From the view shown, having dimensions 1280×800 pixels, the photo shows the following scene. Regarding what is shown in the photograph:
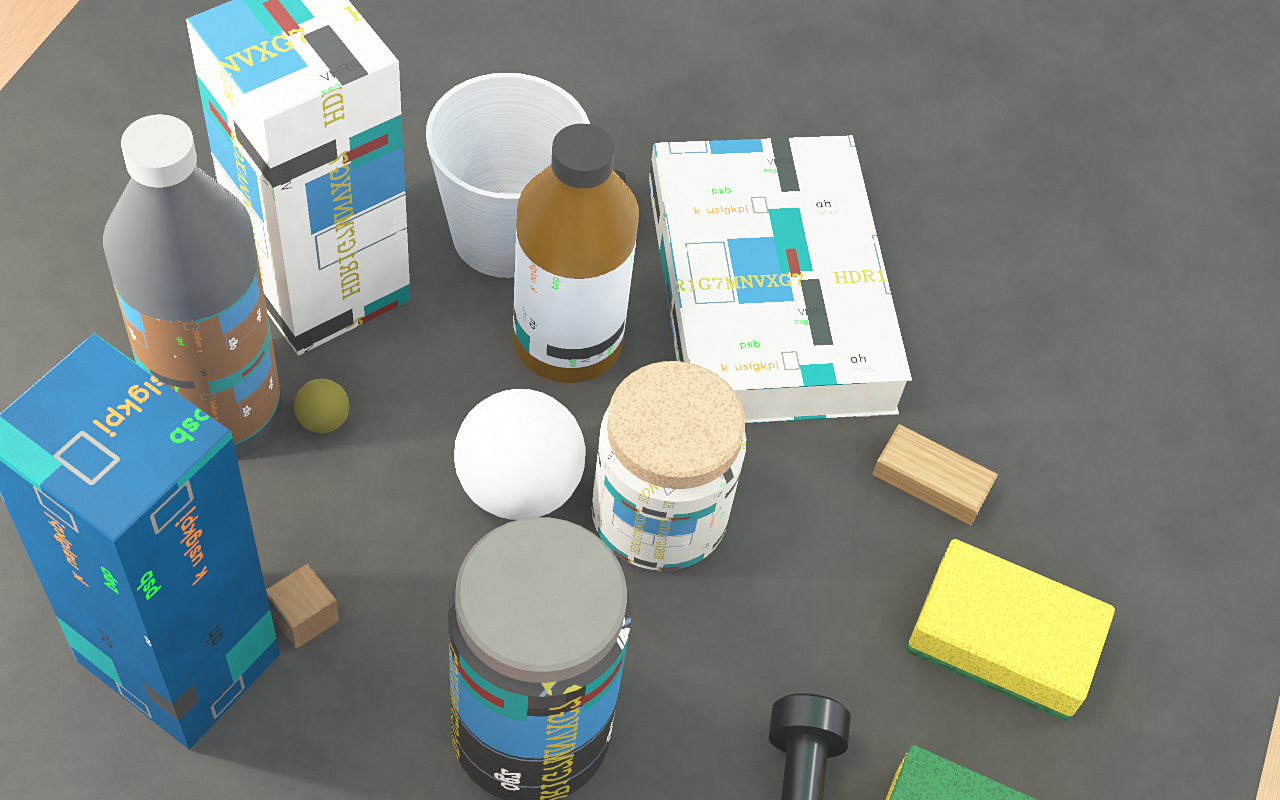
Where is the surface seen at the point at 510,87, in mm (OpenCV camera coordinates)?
(-71, -172, 961)

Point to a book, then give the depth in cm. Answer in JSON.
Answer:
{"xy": [778, 275], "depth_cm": 96.2}

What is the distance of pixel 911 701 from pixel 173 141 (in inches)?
17.38

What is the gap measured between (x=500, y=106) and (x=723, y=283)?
159mm

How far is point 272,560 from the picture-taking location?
2.890ft

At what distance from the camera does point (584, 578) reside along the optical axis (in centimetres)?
72.0

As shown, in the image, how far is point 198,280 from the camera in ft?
2.570

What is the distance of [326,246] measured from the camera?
0.889 m

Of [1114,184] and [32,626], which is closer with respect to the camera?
[32,626]

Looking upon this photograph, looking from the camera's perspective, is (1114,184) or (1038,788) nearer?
(1038,788)

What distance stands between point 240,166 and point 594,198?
17.7 centimetres

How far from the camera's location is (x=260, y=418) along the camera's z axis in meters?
0.897

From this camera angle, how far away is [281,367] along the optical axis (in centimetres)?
94.4

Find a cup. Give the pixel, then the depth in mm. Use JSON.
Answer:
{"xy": [495, 156], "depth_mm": 996}

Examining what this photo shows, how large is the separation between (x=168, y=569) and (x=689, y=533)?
267 mm

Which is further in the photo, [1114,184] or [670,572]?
[1114,184]

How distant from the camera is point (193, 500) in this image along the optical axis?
68.5cm

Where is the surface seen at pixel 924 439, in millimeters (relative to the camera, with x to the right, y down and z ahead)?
(152, 21, 932)

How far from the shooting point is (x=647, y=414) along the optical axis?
0.831 metres
